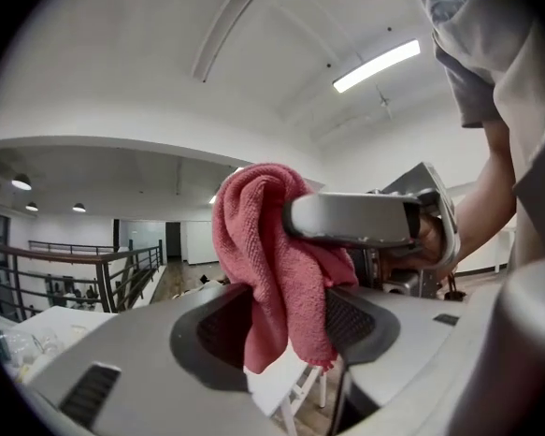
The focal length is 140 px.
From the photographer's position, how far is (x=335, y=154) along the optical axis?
8.982 ft

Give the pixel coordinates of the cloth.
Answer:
[269,258]

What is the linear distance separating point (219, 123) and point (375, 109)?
2640 mm

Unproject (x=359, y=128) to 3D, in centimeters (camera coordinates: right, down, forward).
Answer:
(177.3, -184.8, 225.2)

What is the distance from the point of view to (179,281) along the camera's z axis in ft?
11.26

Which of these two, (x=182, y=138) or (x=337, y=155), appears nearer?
(x=182, y=138)

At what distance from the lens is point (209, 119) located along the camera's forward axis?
1.51 metres

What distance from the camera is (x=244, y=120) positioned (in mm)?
1820

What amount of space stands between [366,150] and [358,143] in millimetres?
245

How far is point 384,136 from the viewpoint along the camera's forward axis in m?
1.87

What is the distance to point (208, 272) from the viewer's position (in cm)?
435.2

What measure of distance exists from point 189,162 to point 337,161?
395.6cm

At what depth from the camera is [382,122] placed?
1.88 m

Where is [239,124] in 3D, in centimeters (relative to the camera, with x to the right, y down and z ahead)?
(-49.3, -133.7, 176.9)

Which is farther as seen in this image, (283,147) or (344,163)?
(344,163)

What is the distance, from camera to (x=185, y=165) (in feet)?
12.06

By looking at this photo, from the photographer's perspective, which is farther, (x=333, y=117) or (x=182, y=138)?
(x=333, y=117)

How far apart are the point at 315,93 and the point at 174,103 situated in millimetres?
2068
